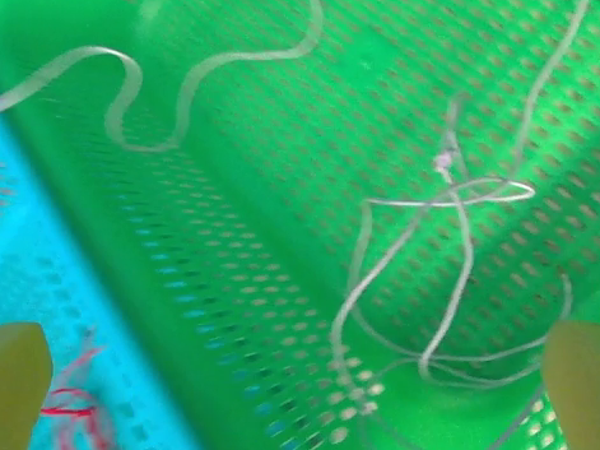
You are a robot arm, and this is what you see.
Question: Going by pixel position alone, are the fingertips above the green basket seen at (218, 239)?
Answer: No.

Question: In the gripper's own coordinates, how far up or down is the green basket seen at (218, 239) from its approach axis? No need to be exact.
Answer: 6 cm down.

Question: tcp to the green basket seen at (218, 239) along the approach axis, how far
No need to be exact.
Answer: 13 cm.

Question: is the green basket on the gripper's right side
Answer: No.

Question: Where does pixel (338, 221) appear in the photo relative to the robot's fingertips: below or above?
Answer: Above.

